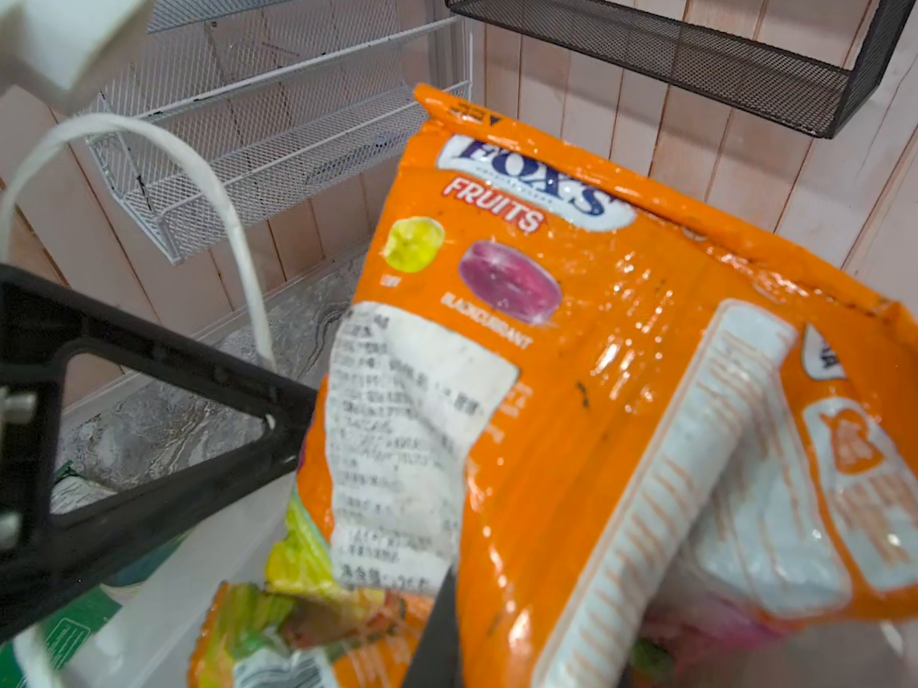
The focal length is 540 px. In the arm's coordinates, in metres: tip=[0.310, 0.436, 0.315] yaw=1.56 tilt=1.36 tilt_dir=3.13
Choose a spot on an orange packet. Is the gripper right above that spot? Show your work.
Orange packet: at (632, 414)
Going straight down, the gripper lands at: (505, 589)
Error right in the image: about 0.019 m
Error up in the image: about 0.009 m
Image right, in the arm's axes = (cos(yaw), sin(yaw)) = (cos(1.56), sin(1.56)) = (0.011, 1.000)
Image up, in the arm's axes = (-sin(yaw), cos(yaw)) = (-1.000, 0.011)
Move = error right * image right + error up * image up = 0.019 * (0.011, 1.000) + 0.009 * (-1.000, 0.011) = (-0.009, 0.019) m
Target = tip + move = (0.310, 0.436) + (-0.009, 0.019) = (0.301, 0.455) m
Length of the move = sqrt((-0.009)^2 + 0.019^2) = 0.021 m
Lined up (within 0.02 m)? 0.021 >= 0.02, so no
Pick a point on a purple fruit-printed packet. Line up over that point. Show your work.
Purple fruit-printed packet: at (504, 277)
Going straight down, the gripper lands at: (505, 589)
Error right in the image: about 0.000 m
Error up in the image: about 0.036 m
Image right, in the arm's axes = (cos(yaw), sin(yaw)) = (cos(1.56), sin(1.56)) = (0.011, 1.000)
Image up, in the arm's axes = (-sin(yaw), cos(yaw)) = (-1.000, 0.011)
Move = error right * image right + error up * image up = 0.000 * (0.011, 1.000) + 0.036 * (-1.000, 0.011) = (-0.036, 0.000) m
Target = tip + move = (0.310, 0.436) + (-0.036, 0.000) = (0.274, 0.436) m
Length of the move = sqrt((-0.036)^2 + 0.000^2) = 0.036 m
Lined up before the move (within 0.02 m)? 0.036 >= 0.02, so no
